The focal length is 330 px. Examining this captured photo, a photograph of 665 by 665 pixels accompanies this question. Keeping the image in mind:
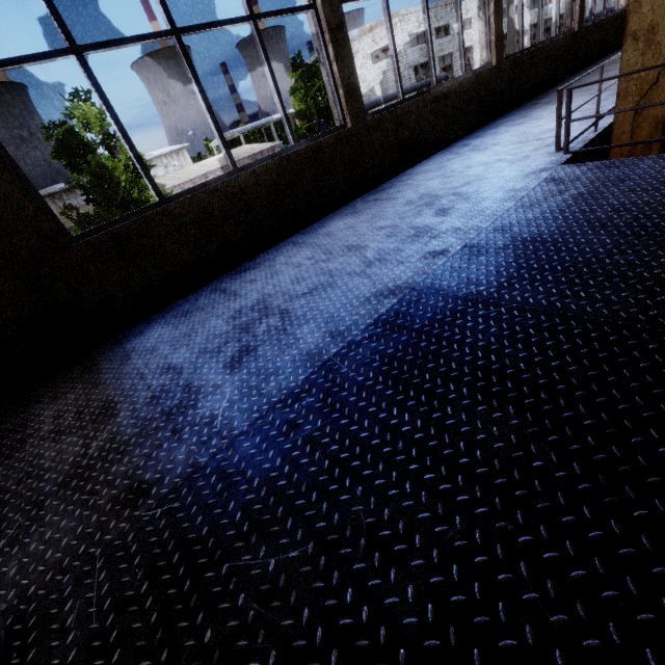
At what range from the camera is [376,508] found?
1165 mm

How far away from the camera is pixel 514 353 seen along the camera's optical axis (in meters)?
1.54

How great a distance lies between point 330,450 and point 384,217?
3092 millimetres

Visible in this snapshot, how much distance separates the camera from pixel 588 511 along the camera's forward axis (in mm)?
966

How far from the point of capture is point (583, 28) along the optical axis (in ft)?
27.5

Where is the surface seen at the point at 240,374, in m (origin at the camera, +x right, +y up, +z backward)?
(-0.59, -0.27, -2.13)

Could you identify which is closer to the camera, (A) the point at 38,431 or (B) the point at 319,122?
(A) the point at 38,431

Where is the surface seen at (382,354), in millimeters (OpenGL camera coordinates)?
(279, -124, -1839)

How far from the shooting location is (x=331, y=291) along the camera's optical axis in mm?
2695

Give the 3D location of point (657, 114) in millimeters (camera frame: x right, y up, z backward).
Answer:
(3492, 2341, -3576)

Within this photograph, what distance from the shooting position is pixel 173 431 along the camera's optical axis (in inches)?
73.6

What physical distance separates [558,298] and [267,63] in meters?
4.05

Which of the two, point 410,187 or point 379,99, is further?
point 379,99

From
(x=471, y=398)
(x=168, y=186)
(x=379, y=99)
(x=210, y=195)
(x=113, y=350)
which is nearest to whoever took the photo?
(x=471, y=398)

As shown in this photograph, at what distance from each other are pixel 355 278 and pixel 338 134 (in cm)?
290

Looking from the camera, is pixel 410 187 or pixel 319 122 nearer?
pixel 410 187

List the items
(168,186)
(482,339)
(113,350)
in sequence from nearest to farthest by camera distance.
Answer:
(482,339), (113,350), (168,186)

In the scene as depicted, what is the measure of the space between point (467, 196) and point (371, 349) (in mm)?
2540

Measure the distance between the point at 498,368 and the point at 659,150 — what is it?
4.26 meters

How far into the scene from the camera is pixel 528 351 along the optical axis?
5.01 ft

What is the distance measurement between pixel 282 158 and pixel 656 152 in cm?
428

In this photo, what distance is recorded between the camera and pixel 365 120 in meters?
4.78

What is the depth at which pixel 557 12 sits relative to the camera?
7613 mm
